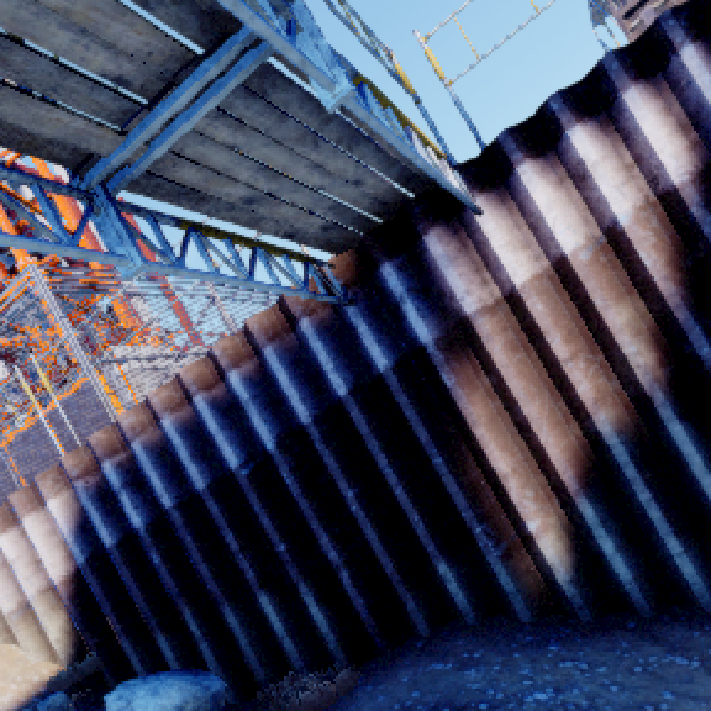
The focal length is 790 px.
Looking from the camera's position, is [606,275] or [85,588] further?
[85,588]

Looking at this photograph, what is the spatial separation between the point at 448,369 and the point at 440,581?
83.6 inches

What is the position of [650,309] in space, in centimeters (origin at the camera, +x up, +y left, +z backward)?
(33, -258, -726)

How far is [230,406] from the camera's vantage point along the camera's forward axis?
868 cm

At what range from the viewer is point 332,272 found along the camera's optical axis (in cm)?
795

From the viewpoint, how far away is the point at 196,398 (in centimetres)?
867

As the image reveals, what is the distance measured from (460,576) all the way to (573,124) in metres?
4.24

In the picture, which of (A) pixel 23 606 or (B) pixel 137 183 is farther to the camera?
(A) pixel 23 606

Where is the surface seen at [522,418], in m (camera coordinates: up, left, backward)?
(-0.65, -1.56, -7.52)

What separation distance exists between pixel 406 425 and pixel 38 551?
198 inches

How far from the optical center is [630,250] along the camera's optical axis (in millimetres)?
7241

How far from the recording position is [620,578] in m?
7.14

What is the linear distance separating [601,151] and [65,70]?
4.96m

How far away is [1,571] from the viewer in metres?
9.77

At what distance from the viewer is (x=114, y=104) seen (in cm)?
421

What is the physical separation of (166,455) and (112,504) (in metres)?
1.01

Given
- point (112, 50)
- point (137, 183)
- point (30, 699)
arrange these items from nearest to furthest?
1. point (112, 50)
2. point (137, 183)
3. point (30, 699)

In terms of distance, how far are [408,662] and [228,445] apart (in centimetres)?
301

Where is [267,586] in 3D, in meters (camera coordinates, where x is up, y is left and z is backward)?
(-2.59, 0.97, -8.41)

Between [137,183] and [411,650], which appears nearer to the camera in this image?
[137,183]

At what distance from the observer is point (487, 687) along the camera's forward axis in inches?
255

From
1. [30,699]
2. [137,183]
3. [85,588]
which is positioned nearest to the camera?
[137,183]

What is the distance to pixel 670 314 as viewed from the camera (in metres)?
7.11
